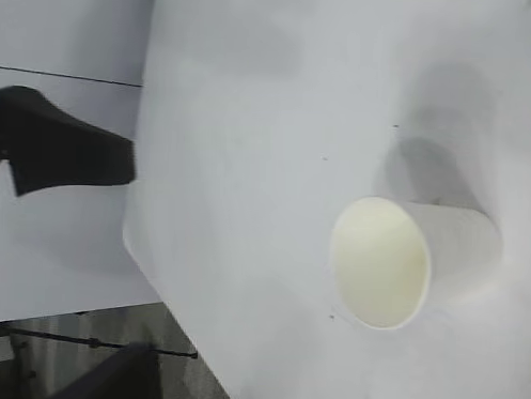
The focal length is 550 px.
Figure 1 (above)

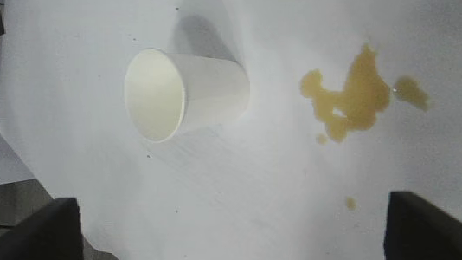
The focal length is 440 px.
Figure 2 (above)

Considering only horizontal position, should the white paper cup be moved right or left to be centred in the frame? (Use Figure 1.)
left
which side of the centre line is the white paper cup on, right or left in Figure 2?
left
